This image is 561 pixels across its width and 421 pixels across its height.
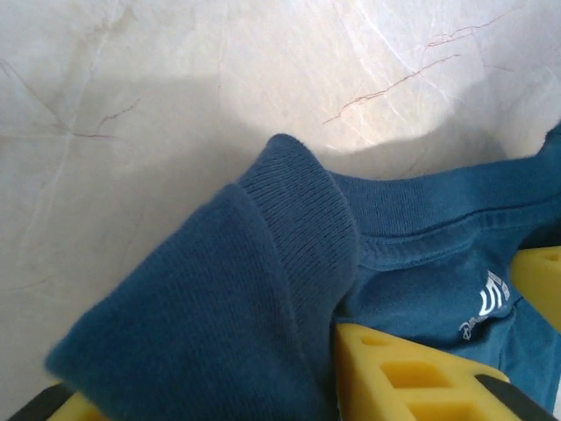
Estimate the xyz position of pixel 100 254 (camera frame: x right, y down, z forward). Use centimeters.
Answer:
(-3.7, 0.9, 7.3)

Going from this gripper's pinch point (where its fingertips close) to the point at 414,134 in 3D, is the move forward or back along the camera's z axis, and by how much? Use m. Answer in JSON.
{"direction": "forward", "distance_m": 0.031}

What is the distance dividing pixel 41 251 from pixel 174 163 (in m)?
0.032

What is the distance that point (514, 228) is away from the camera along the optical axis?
0.123m

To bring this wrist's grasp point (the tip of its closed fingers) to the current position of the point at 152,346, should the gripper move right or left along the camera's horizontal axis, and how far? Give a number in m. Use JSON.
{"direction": "left", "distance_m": 0.020}

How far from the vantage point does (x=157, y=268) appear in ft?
0.196

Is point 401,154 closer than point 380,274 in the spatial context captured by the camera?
No

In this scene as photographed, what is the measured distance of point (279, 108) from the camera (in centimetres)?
9.1

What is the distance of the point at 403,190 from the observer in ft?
0.346

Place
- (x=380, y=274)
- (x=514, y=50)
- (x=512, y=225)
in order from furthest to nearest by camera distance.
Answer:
1. (x=514, y=50)
2. (x=512, y=225)
3. (x=380, y=274)

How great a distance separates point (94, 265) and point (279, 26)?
0.236ft

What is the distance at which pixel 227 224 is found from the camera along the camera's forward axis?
0.064 meters

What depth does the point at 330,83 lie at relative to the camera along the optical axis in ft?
0.326

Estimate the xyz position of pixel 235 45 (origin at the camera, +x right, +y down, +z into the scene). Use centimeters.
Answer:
(-1.0, -4.0, 8.2)

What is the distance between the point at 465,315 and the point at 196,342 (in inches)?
3.79

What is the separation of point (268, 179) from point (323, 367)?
1.70 inches

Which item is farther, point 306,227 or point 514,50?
point 514,50

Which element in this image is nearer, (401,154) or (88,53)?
(88,53)

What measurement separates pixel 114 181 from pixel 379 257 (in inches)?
2.77

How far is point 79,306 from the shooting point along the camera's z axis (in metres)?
0.072

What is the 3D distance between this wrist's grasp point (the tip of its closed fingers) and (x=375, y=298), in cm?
2.9

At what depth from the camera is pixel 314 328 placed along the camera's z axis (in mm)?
73

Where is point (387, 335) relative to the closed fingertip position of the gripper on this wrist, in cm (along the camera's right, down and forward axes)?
(2.6, -0.6, -1.1)

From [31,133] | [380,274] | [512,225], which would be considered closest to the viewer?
[31,133]

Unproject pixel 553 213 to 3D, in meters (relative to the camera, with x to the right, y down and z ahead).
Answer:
(0.105, 0.001, 0.128)

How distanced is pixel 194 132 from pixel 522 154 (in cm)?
17.5

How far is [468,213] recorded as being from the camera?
0.115 meters
